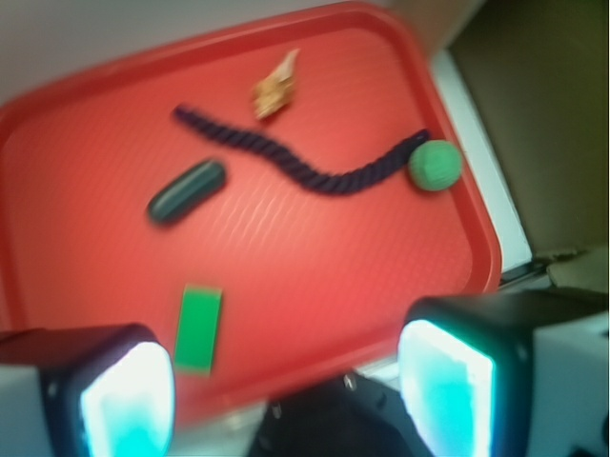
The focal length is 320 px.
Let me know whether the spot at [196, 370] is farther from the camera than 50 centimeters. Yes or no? No.
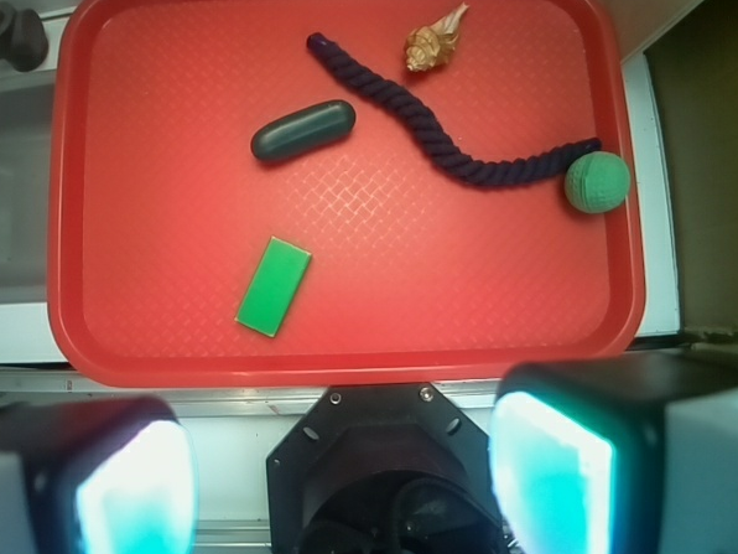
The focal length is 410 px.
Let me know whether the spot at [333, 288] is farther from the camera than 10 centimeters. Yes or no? Yes.
